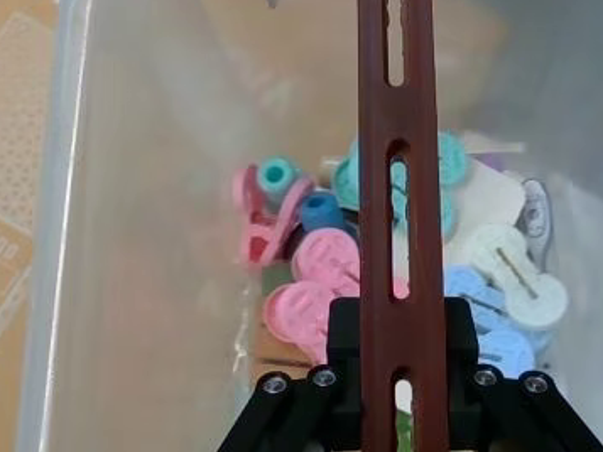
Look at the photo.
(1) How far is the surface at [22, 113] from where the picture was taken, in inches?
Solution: 22 inches
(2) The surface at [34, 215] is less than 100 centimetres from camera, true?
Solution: yep
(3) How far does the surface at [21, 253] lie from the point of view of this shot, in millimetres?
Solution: 530 millimetres
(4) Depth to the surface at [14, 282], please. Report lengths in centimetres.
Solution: 52 centimetres
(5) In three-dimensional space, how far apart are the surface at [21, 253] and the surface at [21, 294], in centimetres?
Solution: 3 centimetres
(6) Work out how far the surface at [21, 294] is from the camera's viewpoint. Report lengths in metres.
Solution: 0.52 metres
